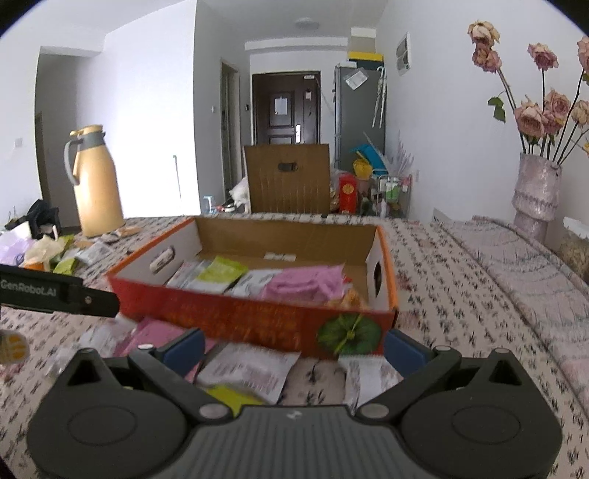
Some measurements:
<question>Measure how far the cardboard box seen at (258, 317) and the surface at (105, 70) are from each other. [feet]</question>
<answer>12.3</answer>
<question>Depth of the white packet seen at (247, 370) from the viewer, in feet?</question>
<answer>0.8</answer>
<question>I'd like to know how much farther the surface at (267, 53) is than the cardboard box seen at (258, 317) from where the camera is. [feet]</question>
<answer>11.1</answer>
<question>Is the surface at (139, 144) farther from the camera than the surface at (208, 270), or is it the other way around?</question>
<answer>surface at (139, 144)</answer>
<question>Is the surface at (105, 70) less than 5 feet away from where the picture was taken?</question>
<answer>No.</answer>
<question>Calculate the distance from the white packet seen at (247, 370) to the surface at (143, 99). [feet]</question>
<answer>10.5</answer>
